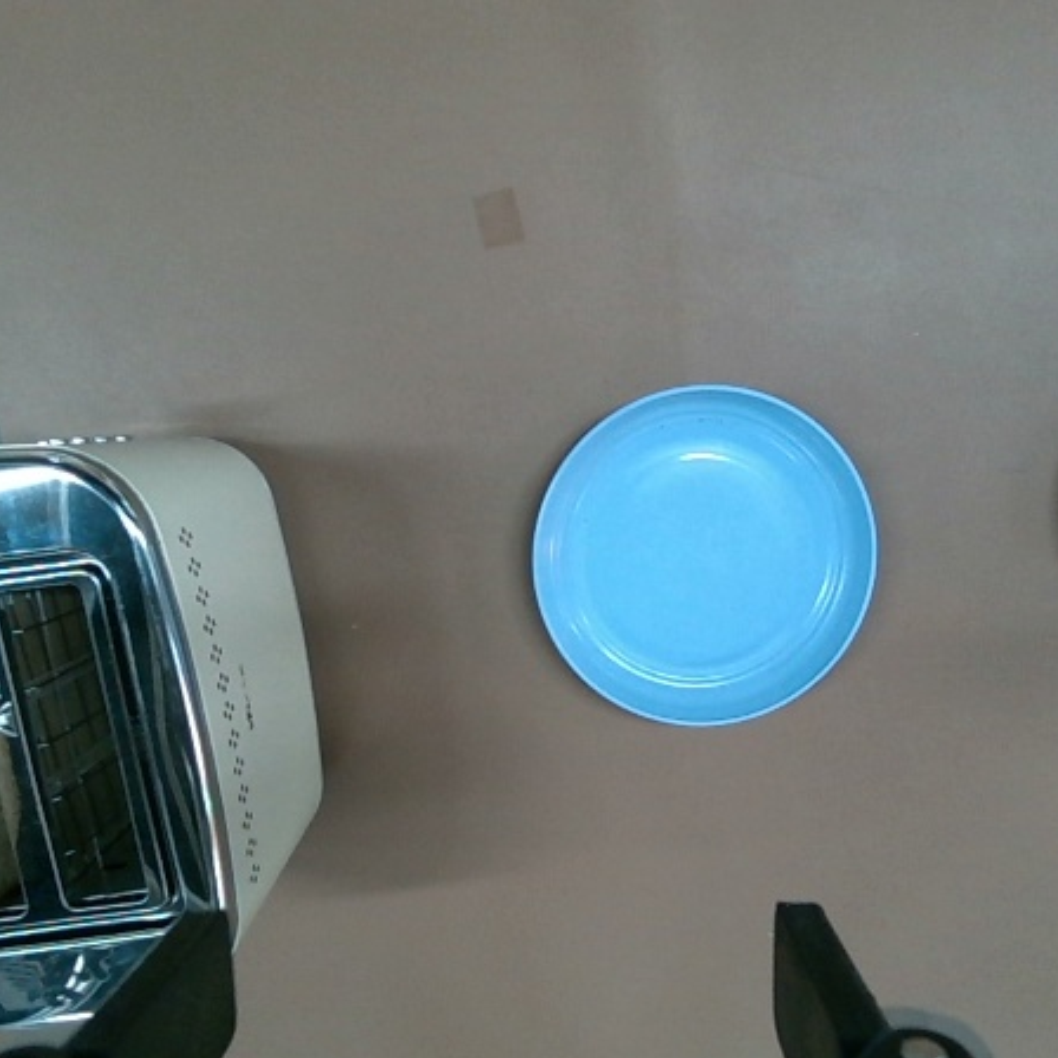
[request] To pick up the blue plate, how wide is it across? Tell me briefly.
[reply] Approximately 19.9 centimetres.
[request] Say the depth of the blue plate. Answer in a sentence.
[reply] The depth is 54.2 centimetres.
